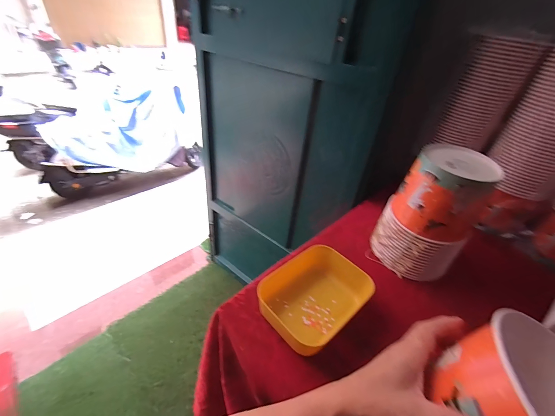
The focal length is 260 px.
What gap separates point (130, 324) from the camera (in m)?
1.224

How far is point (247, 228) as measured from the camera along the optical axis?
3.942 feet

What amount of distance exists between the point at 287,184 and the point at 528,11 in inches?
30.45

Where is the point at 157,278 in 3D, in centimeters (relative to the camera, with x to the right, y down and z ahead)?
(-67.4, 39.6, 146.5)

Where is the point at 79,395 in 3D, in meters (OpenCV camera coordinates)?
(-0.734, 0.697, 0.968)

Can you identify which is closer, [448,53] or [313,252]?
[313,252]

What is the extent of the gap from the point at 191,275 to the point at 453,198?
1338 mm

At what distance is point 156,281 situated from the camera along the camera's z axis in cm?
145.6

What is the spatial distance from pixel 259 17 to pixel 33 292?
1811mm

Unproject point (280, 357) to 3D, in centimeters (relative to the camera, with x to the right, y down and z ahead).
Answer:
(0.3, 23.4, 41.2)

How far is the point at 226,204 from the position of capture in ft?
4.102

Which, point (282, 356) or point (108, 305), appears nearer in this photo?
point (282, 356)

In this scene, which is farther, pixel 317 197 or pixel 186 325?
pixel 186 325

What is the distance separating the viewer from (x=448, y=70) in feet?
2.156

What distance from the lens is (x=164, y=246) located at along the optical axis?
6.632 feet

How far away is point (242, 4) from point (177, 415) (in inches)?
54.67

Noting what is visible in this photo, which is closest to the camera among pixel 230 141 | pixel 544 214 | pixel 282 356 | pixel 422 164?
pixel 282 356

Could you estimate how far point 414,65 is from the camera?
0.716 m

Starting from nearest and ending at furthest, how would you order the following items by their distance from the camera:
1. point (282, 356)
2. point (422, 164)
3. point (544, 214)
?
point (282, 356) → point (422, 164) → point (544, 214)

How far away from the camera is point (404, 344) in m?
0.277

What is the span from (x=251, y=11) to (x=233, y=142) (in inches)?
16.88

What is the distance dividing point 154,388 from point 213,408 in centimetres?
61.0

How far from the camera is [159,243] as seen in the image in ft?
6.717
